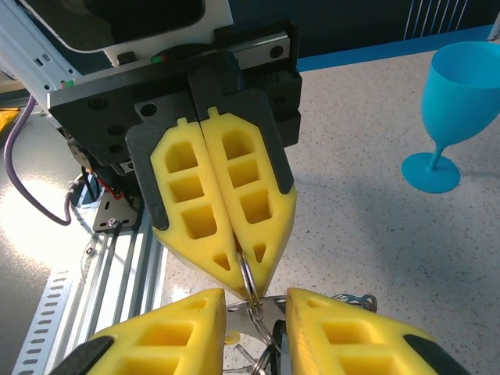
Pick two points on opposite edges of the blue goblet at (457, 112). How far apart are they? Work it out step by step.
Actual span ~ 18.2 cm
Endpoints: (435, 192), (478, 42)
Span in pixels = sqrt((478 - 435)**2 + (192 - 42)**2) = 156 px
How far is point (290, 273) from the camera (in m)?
0.369
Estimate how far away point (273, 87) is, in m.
0.139
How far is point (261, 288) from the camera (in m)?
0.101
